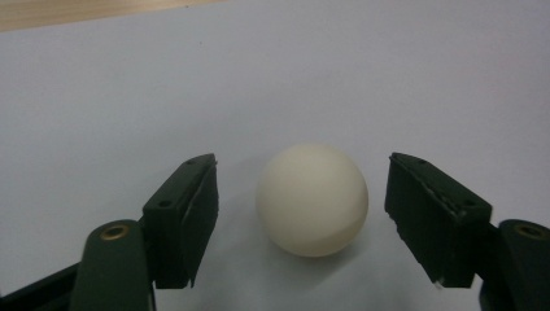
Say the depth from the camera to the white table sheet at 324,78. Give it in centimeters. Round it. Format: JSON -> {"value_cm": 17}
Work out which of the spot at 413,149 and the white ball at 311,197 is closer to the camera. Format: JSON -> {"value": "white ball at 311,197"}
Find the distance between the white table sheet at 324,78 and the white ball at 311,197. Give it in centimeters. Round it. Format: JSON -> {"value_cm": 11}
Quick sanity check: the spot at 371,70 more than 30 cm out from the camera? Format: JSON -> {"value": false}
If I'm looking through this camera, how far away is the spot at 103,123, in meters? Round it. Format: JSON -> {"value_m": 0.14}
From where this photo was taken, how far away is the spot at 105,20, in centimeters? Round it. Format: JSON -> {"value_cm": 19}
